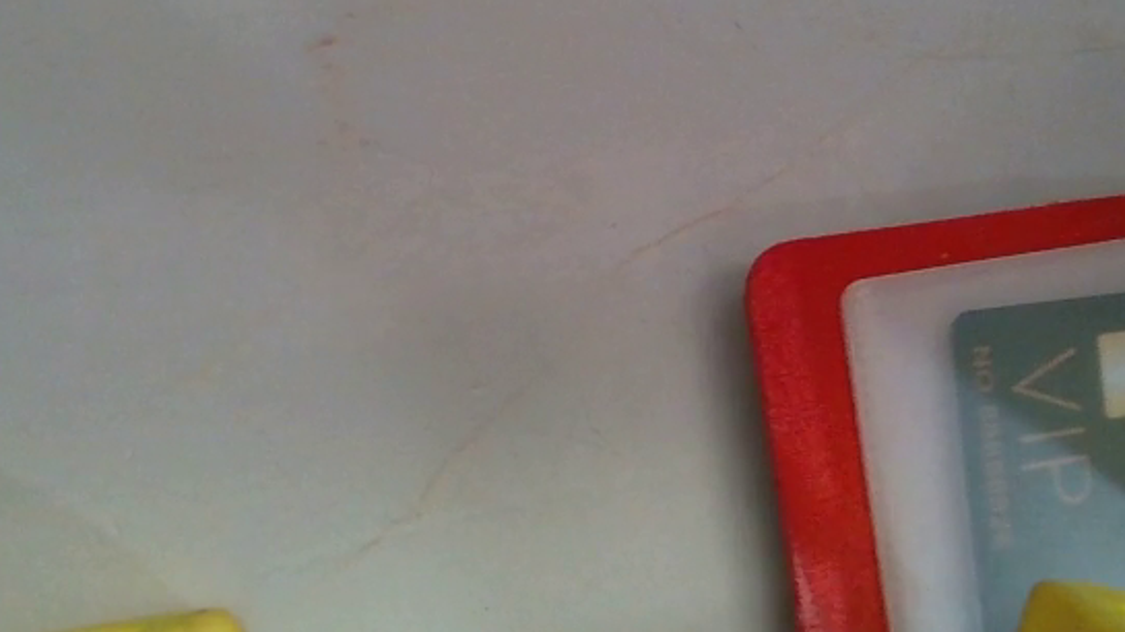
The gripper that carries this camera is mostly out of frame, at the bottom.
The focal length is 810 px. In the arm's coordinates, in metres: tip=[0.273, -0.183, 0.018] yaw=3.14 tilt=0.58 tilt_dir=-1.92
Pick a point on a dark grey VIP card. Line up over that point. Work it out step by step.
Dark grey VIP card: pixel (1107, 407)
Going straight down, the gripper lands at: (602, 616)
Error right in the picture ≈ 0.064 m
Error up in the picture ≈ 0.024 m
Picture right, in the arm's axes = (cos(yaw), sin(yaw)) = (cos(3.14), sin(3.14)) = (-1.000, 0.002)
Picture up, in the arm's axes = (-sin(yaw), cos(yaw)) = (-0.002, -1.000)
Move = error right × picture right + error up × picture up = 0.064 × (-1.000, 0.002) + 0.024 × (-0.002, -1.000) = (-0.064, -0.024) m
New position = tip + move = (0.273, -0.183) + (-0.064, -0.024) = (0.209, -0.207) m
Distance to move = √((-0.064)² + (-0.024)²) = 0.068 m
Lined up before the move (within 0.02 m)? 0.068 ≥ 0.02, so no
